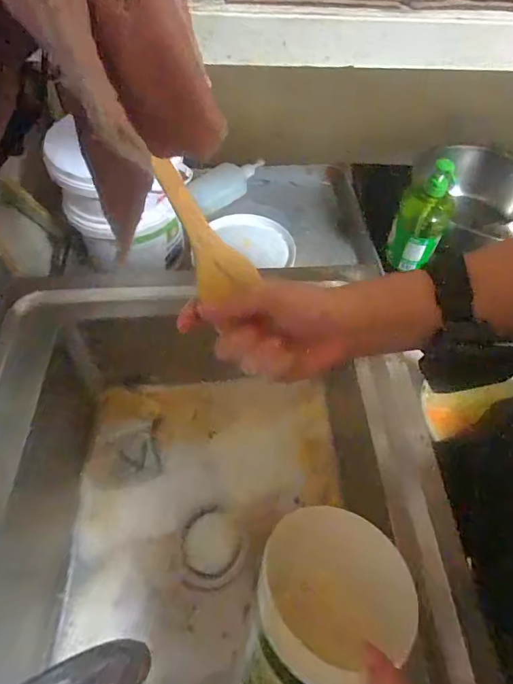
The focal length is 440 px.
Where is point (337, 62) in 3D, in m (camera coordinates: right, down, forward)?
(0.085, -0.292, 0.400)

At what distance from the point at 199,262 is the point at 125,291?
35.2 centimetres

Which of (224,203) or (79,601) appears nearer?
(79,601)

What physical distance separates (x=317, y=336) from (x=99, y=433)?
53.7cm

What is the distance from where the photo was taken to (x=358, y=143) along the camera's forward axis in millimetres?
1077

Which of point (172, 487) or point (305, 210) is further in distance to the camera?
point (305, 210)

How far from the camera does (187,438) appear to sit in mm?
760

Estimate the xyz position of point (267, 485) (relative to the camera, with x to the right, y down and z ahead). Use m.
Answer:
(0.020, 0.212, 0.743)

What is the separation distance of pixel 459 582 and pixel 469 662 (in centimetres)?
6.1

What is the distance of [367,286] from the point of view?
0.34 m

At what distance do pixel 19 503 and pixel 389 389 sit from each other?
538 mm

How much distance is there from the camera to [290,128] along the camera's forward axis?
3.322 ft

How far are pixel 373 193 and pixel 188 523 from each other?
2.448 feet

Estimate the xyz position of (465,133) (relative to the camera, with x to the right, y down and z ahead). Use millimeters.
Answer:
(553, -552, 1034)

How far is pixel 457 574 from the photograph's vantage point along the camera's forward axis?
1.640 ft

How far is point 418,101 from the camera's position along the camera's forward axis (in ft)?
3.12

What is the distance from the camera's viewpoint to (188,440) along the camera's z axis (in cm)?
75.9

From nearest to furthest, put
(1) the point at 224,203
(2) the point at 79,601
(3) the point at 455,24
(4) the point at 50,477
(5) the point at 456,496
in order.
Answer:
(3) the point at 455,24 < (5) the point at 456,496 < (2) the point at 79,601 < (4) the point at 50,477 < (1) the point at 224,203

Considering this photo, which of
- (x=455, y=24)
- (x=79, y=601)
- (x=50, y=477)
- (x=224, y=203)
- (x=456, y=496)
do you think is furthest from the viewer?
(x=224, y=203)

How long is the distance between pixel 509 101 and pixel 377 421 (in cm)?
88.9

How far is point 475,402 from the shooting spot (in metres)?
0.55

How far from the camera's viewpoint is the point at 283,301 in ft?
1.09

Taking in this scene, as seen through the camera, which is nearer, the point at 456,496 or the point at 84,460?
the point at 456,496
